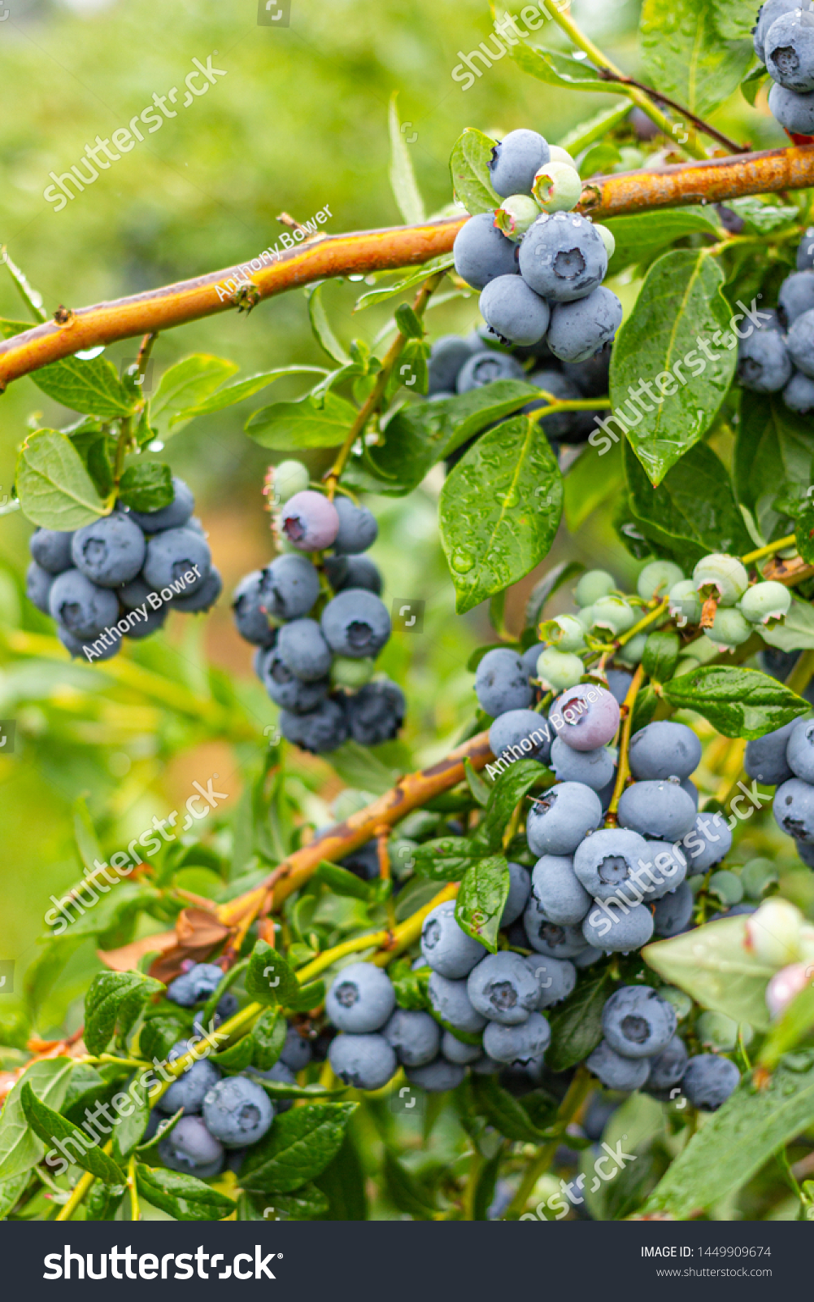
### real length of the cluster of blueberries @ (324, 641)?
Around 59 mm, longest side.

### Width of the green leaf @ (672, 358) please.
About 21 mm, judging by the image.

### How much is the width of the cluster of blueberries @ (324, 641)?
Approximately 31 mm.

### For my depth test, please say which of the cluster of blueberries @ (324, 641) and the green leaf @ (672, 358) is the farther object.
I'd go with the cluster of blueberries.

